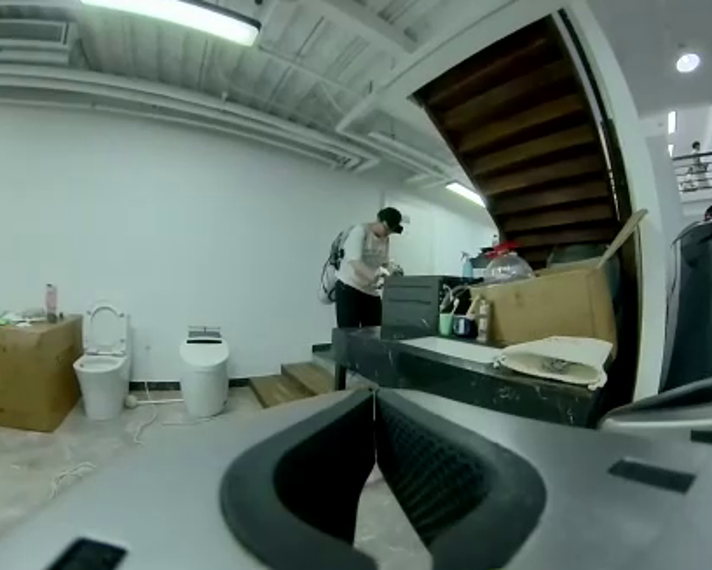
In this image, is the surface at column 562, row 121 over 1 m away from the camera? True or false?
True
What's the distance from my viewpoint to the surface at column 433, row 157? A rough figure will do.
Approximately 2.9 m
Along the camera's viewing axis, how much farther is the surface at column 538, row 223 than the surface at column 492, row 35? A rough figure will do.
Approximately 1.3 m
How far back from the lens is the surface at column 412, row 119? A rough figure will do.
Approximately 2.2 m
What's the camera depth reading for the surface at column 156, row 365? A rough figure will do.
Approximately 2.0 m
